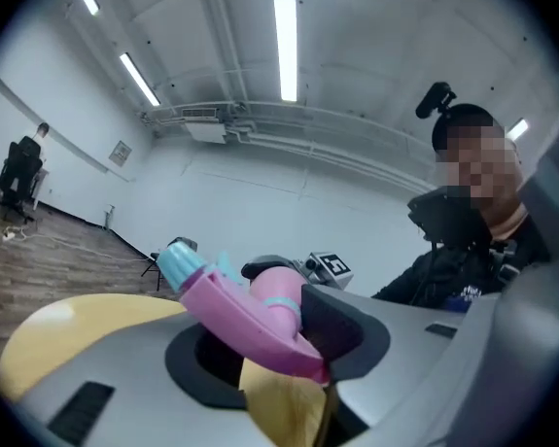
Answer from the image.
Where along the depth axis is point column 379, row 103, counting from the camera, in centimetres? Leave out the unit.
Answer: 193.9
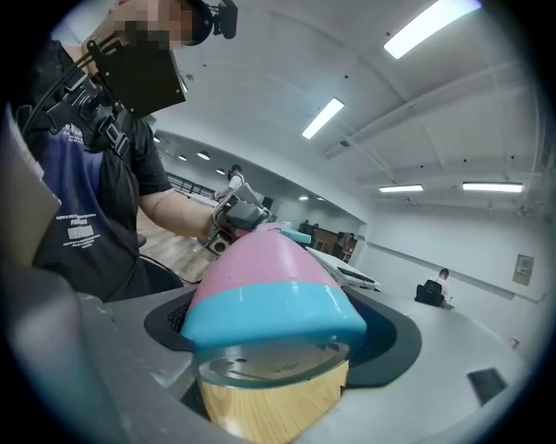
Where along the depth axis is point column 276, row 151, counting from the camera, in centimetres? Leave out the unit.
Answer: 403.3
